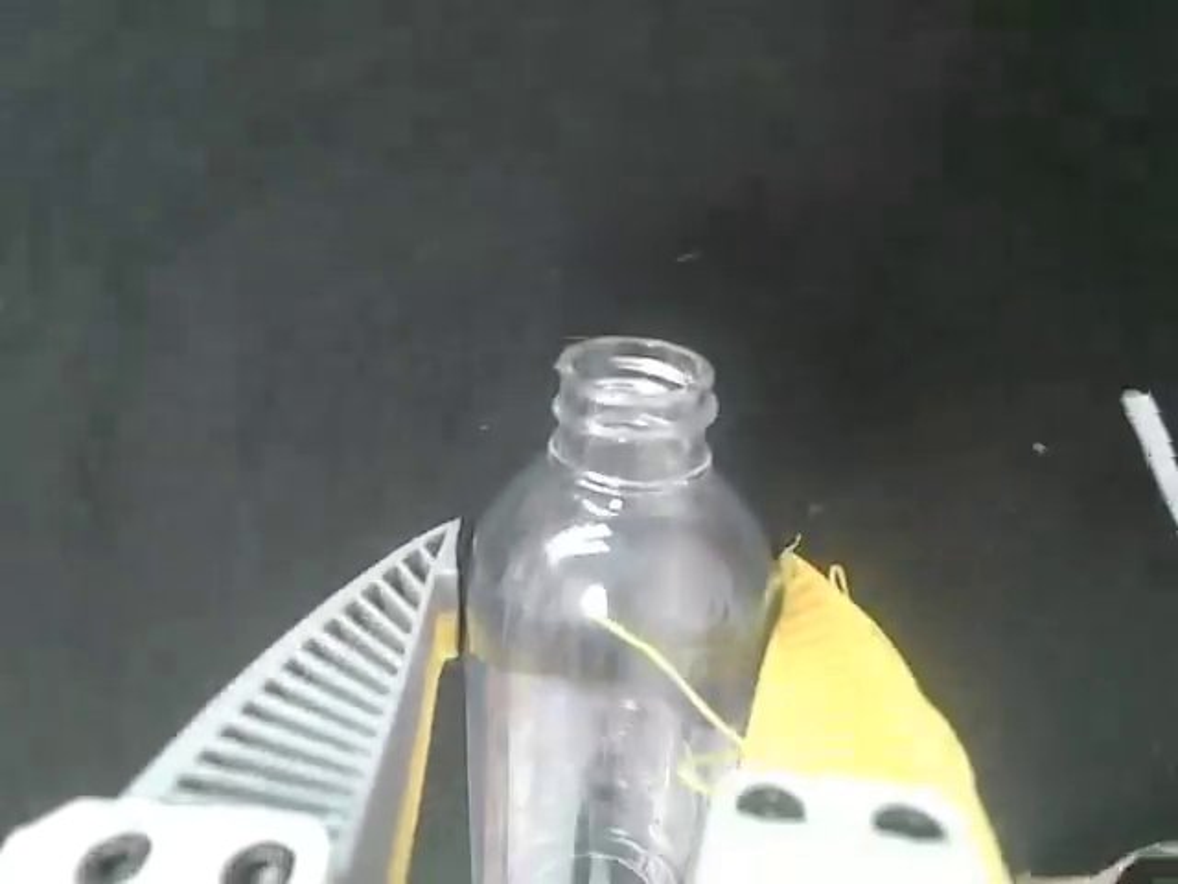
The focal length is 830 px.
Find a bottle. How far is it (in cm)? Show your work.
Location: (619, 599)
Opposite edges: (466, 610), (770, 610)
Span in the image = 770 - 466 = 304 px
Real span ≈ 4.2 cm
Depth = focal length · real span / span in the image = 830 · 4.2 / 304 = 11.5 cm
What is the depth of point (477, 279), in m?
0.15
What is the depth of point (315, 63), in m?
0.14
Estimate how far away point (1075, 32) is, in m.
0.13
